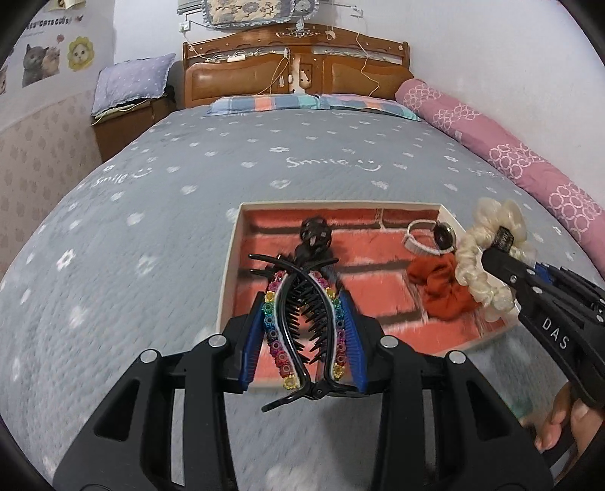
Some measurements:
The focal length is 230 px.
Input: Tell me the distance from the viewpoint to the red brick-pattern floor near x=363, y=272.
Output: ~27.2 centimetres
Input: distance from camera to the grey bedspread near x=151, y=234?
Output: ~31.3 centimetres
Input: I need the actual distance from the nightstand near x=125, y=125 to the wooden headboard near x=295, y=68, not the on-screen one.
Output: ~127.9 centimetres
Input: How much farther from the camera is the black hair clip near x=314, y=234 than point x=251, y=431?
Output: ~11.9 centimetres
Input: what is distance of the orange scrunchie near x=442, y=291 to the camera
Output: ~21.4 centimetres
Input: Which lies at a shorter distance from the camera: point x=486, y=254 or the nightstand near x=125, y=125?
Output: point x=486, y=254
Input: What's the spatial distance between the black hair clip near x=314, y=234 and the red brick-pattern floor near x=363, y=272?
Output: ~7.6 centimetres
